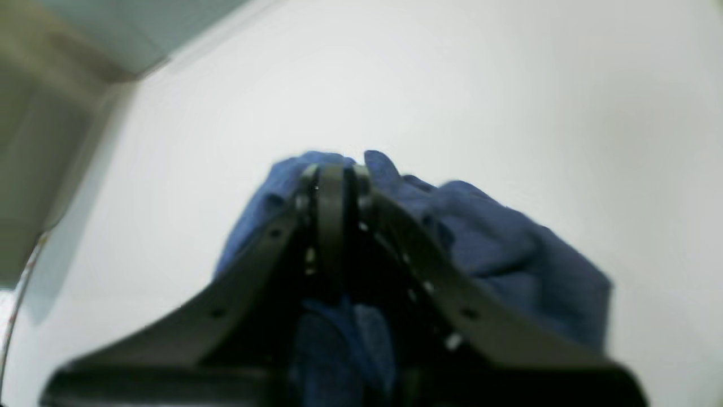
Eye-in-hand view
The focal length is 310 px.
distance camera to the surface at <208, 158>: 0.342m.
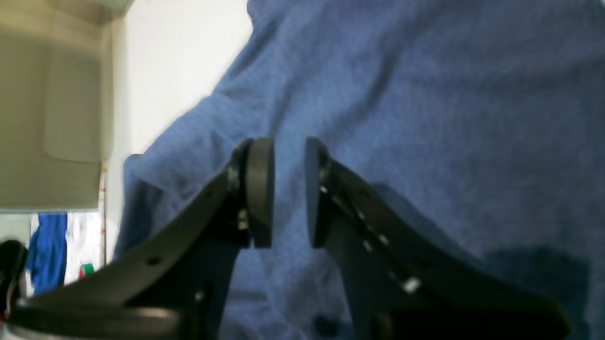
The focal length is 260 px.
distance camera to the surface at <341, 131>: 0.197m.
